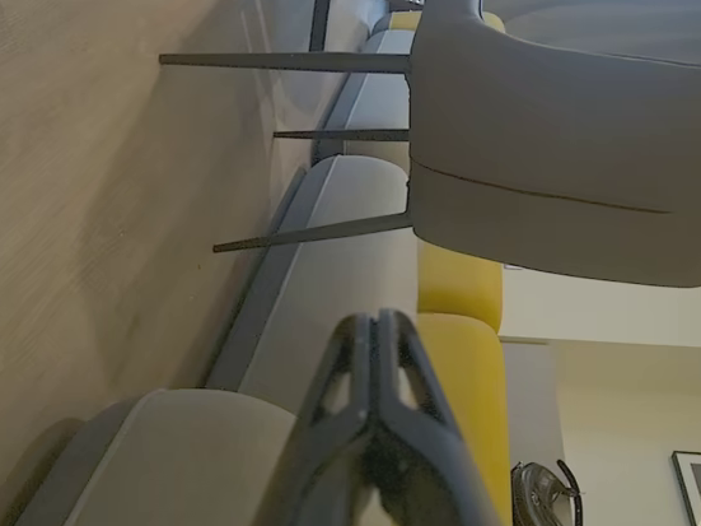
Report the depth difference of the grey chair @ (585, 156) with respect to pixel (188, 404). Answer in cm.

18.3cm.

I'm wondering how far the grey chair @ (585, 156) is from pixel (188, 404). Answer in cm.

67.8cm.

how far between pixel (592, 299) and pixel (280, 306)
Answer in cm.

193.5cm.

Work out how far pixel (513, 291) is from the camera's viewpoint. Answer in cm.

286.7cm.

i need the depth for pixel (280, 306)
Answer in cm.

130.5cm.

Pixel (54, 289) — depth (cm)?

78.9cm.

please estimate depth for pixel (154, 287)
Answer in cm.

103.5cm.

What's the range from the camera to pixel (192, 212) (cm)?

116.7cm.

